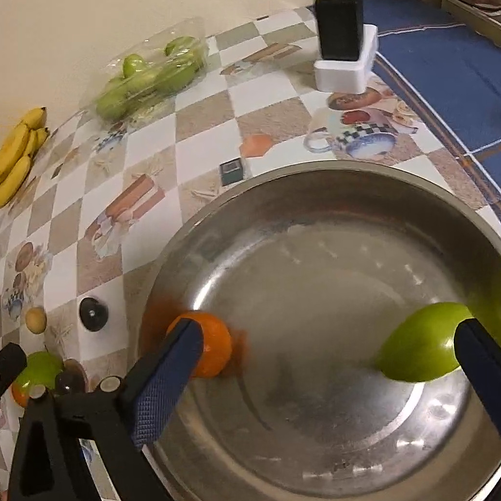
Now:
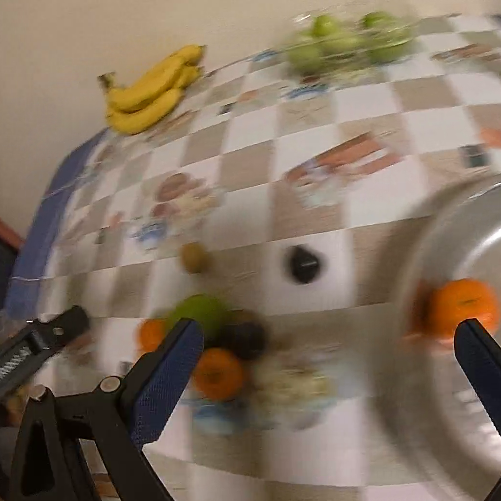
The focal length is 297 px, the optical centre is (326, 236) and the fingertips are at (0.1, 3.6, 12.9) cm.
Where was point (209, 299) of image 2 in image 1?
[47, 354]
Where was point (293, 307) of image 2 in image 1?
[96, 351]
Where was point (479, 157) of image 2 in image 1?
[237, 171]
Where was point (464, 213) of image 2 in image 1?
[189, 243]
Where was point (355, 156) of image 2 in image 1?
[133, 200]
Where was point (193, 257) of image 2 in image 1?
[34, 320]
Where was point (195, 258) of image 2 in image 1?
[35, 321]
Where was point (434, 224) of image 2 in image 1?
[159, 261]
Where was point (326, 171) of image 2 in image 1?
[112, 221]
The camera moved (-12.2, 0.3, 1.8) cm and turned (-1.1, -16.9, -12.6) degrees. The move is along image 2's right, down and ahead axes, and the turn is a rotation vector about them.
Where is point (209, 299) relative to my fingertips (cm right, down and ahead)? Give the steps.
Same point in image 1: (47, 354)
Lens distortion: too large to triangulate
Depth by eye ≈ 20.1 cm
Right of the camera ≈ -8.5 cm
Down from the camera ≈ 4.6 cm
Offset = (right, down, depth) - fingertips = (-8.5, 4.6, 20.1) - (0.1, 3.6, 12.9) = (-8.6, 1.0, 7.2) cm
Is that point where the fingertips would close? no
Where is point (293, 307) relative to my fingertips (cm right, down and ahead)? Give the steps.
Same point in image 1: (96, 351)
Lens distortion: too large to triangulate
Depth by eye ≈ 21.0 cm
Right of the camera ≈ -2.4 cm
Down from the camera ≈ 5.2 cm
Offset = (right, down, depth) - fingertips = (-2.4, 5.2, 21.0) - (0.1, 3.6, 12.9) = (-2.5, 1.6, 8.1) cm
Is that point where the fingertips would close? no
